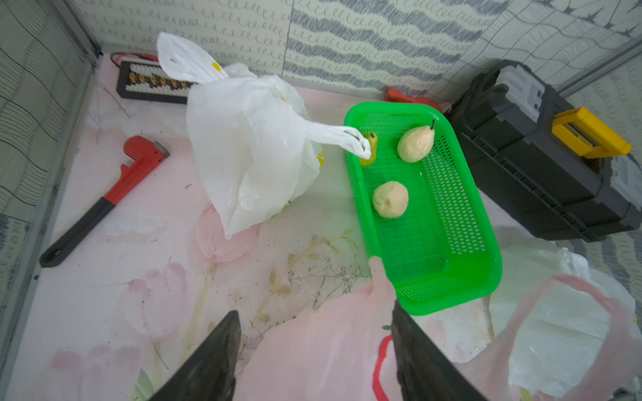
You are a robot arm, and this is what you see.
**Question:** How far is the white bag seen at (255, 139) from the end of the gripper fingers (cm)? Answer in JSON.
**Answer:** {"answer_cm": 22.7}

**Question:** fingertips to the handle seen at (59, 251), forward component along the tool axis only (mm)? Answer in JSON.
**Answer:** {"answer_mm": 193}

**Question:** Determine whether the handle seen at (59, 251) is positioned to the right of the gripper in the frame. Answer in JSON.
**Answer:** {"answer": false}

